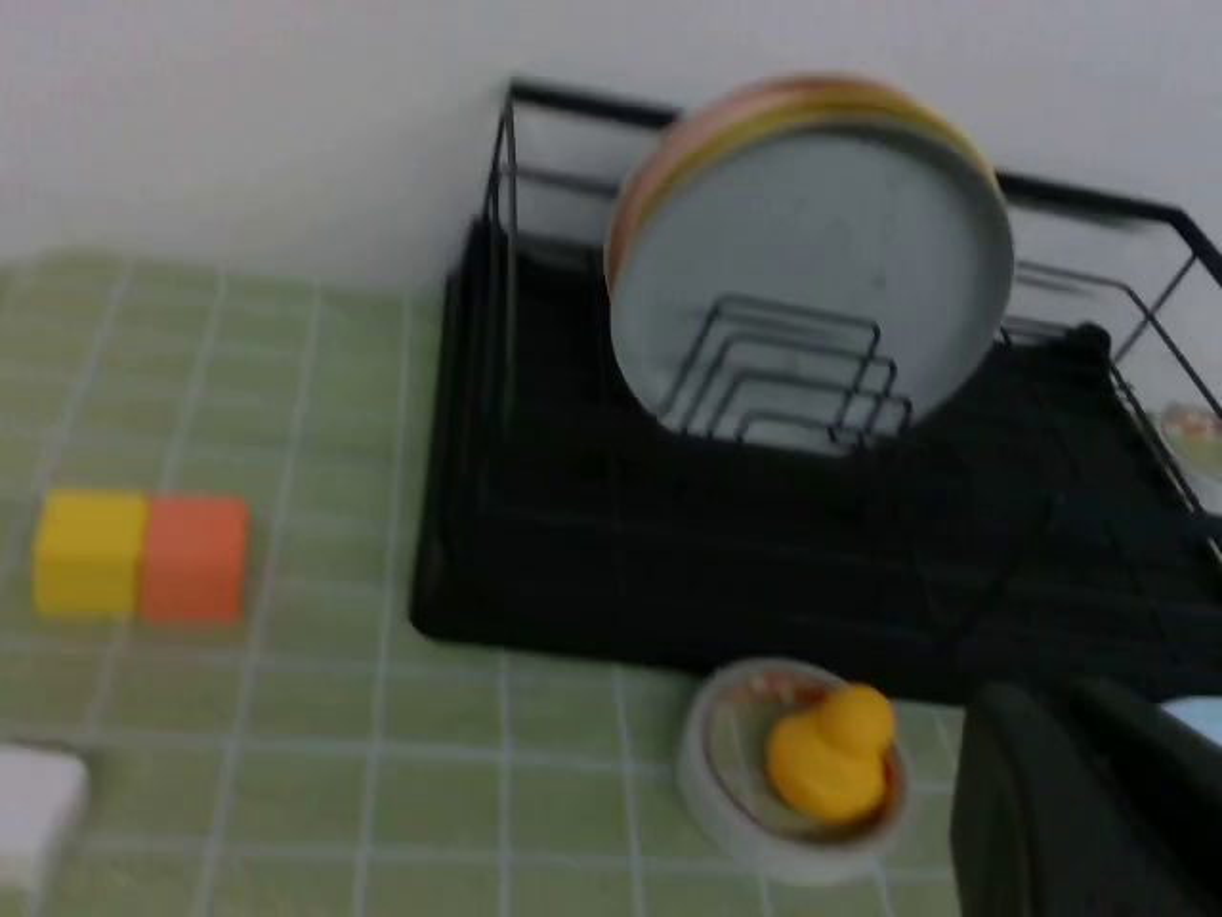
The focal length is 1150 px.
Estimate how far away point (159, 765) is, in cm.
42.5
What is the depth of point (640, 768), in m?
0.478
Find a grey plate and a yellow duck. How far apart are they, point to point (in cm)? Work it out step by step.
Grey plate: pixel (812, 287), depth ≈ 56.1 cm
Yellow duck: pixel (831, 753), depth ≈ 47.2 cm
Offset in the image plane ≈ 20.5 cm
Depth offset = 56.1 - 47.2 = 8.9 cm
Total distance = √(offset in the image plane² + depth offset²) = √(20.5² + 8.9²) = 22.3 cm
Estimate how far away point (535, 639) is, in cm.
50.5
